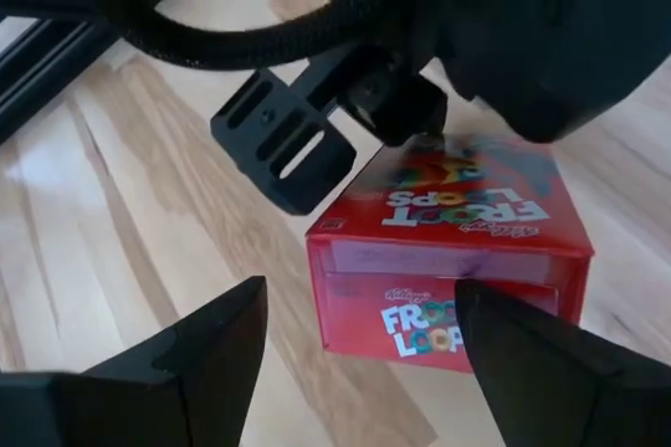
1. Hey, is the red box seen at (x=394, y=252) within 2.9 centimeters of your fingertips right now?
Yep
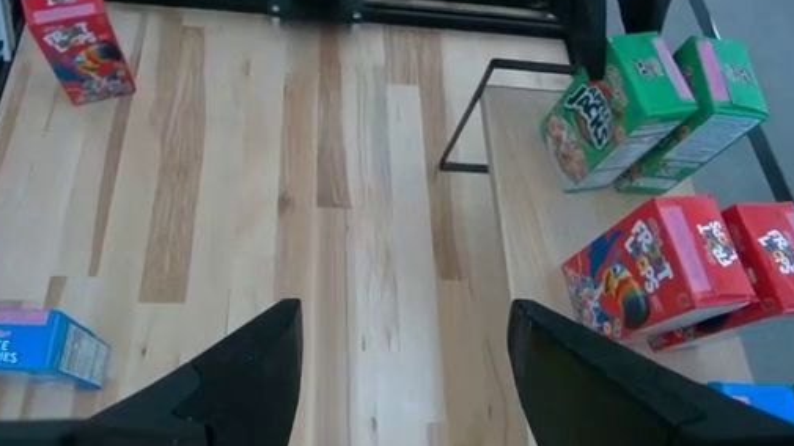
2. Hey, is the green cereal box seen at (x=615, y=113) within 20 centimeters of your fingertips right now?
Nope
